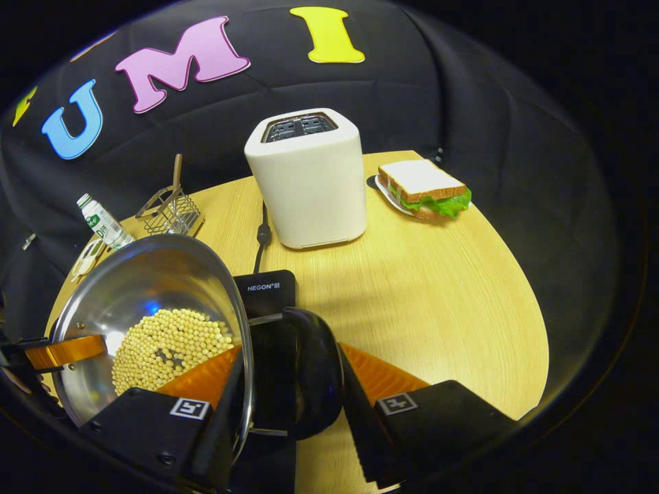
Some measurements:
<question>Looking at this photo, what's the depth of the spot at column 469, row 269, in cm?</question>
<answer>Roughly 23.9 cm.</answer>
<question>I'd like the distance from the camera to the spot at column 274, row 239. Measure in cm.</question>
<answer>Roughly 32.5 cm.</answer>
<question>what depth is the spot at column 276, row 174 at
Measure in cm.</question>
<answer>Roughly 20.2 cm.</answer>
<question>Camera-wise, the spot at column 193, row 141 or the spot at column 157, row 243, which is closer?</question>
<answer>The spot at column 157, row 243.</answer>
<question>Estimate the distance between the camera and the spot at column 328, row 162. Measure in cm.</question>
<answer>Roughly 19.8 cm.</answer>
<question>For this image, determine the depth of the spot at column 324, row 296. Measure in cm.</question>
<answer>Roughly 24.7 cm.</answer>
